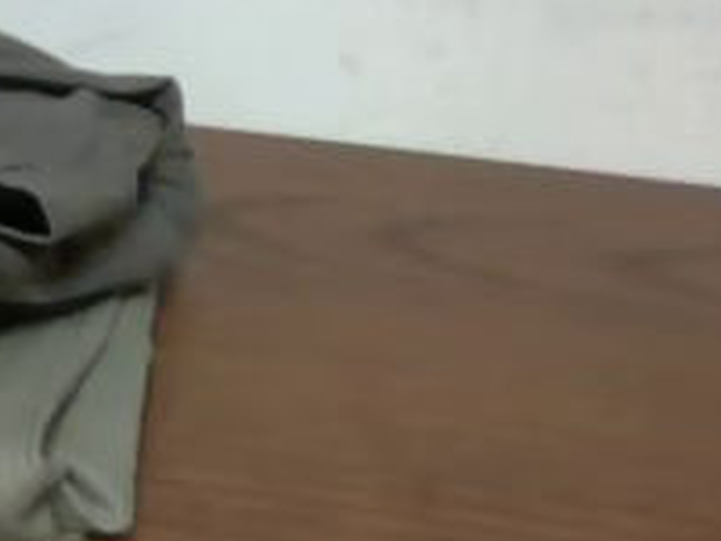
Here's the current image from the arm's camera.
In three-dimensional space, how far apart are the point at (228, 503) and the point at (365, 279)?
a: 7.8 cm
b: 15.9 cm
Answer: b
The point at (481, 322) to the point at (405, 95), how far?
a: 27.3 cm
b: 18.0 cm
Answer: b
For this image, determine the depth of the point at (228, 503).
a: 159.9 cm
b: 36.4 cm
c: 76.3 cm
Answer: b
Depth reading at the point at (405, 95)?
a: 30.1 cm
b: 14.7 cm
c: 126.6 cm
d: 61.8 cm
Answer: d
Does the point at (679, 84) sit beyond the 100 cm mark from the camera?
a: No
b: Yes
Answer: a
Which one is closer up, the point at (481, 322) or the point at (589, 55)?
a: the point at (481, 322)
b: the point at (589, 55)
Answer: a
